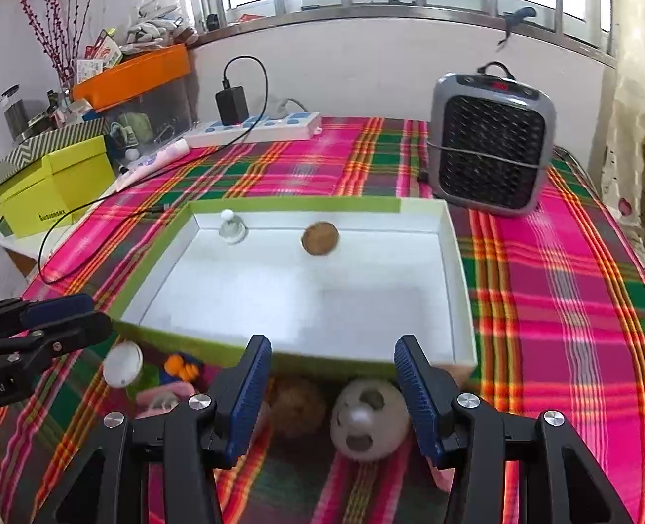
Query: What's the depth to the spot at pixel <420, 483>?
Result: about 12.0 centimeters
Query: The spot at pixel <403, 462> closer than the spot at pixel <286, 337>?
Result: yes
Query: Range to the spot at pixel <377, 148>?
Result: about 40.3 centimeters
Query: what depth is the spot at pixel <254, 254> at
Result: about 25.9 centimeters
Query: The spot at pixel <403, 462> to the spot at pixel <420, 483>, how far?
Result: about 1.6 centimeters
